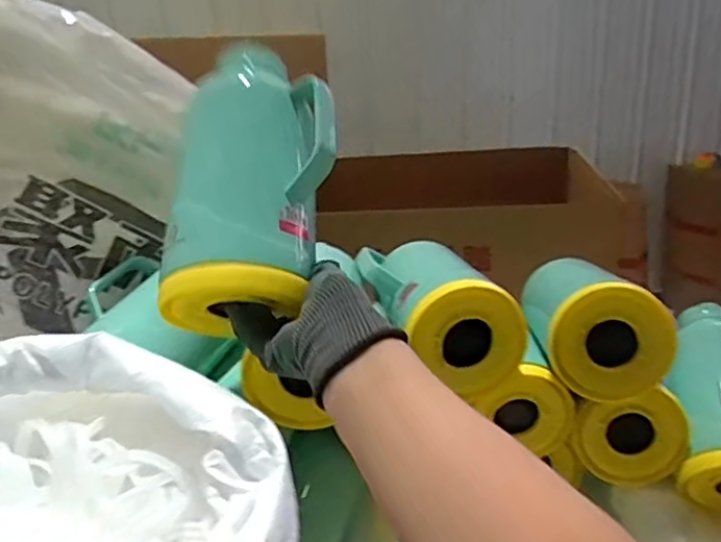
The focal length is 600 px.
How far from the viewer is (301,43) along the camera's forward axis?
2.05 m

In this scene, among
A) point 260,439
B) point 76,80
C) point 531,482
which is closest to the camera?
point 531,482

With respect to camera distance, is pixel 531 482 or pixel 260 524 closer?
pixel 531 482

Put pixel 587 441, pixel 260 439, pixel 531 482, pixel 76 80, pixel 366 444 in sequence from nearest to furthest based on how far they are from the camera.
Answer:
pixel 531 482 < pixel 366 444 < pixel 260 439 < pixel 76 80 < pixel 587 441

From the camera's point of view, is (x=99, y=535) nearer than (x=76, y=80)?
Yes

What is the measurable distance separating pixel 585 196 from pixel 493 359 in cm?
116.0

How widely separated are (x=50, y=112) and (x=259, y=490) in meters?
0.52

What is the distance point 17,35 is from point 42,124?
94 mm

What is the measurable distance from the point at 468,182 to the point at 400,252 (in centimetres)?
77.1

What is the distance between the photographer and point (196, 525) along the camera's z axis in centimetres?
41.5

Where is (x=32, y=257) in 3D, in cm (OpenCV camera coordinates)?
(-37.5, -1.5, 69.2)

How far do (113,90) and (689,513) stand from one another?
35.84 inches

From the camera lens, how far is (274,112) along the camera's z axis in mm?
589

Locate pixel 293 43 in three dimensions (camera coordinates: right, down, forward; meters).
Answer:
(-0.222, -0.753, 1.998)

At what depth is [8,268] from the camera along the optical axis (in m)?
0.68

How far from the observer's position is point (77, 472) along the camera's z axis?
1.464 ft

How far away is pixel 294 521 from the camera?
38.5 centimetres

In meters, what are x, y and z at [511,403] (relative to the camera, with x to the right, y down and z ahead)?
(0.184, 0.162, 0.737)

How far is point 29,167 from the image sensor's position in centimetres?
69.7

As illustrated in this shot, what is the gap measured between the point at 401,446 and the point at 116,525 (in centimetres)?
22.8

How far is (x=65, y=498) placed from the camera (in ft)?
1.43

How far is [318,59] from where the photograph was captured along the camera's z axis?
2.23 meters
